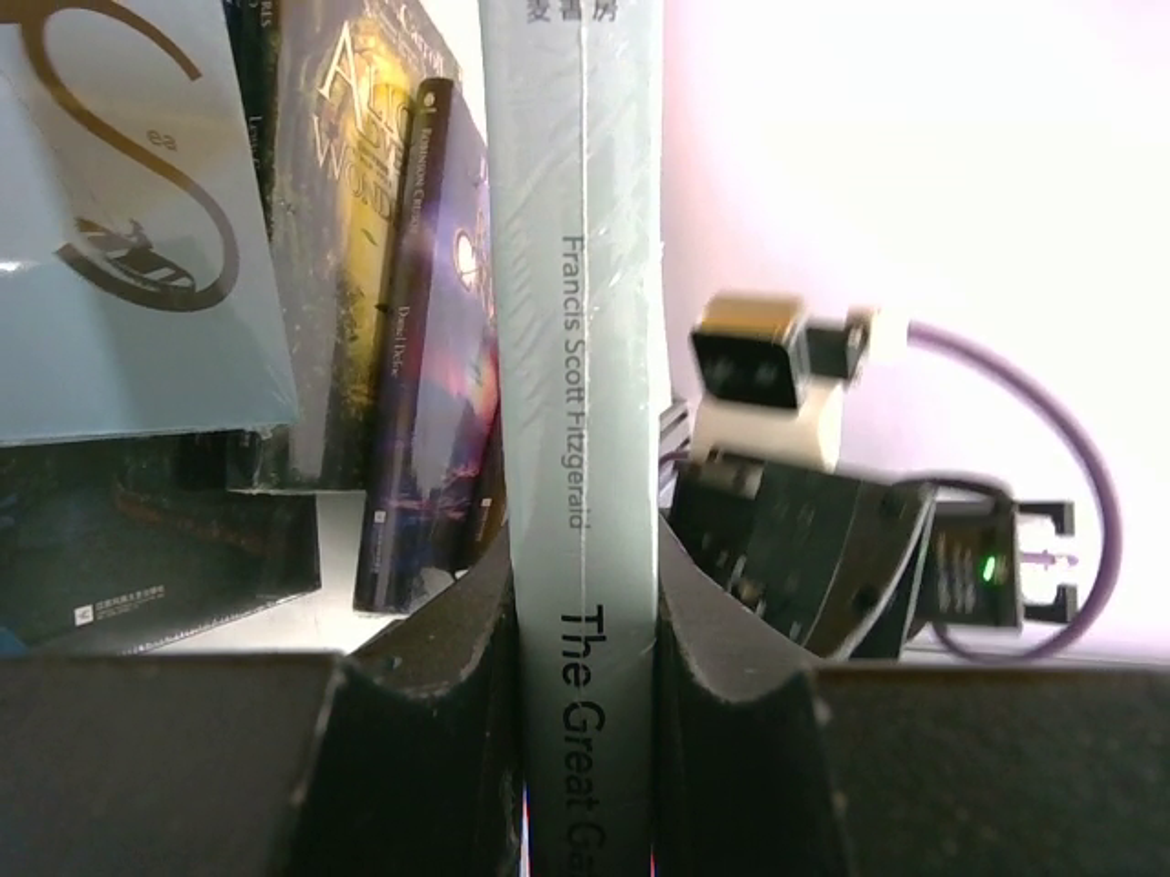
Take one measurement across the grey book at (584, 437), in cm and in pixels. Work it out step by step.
Real span ≈ 1.7 cm
Opposite edges: (506, 439), (656, 437)
Apparent span = √((656 - 506)² + (439 - 437)²) = 150 px
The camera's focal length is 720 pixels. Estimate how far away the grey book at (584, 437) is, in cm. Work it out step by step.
Distance from the camera = focal length · real span / apparent span = 720 · 1.7 / 150 = 8.2 cm
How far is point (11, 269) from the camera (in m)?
0.134
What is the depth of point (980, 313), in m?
0.663
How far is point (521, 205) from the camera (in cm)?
7.5
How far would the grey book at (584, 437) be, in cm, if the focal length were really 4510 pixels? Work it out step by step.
Distance from the camera = focal length · real span / apparent span = 4510 · 1.7 / 150 = 51.1 cm
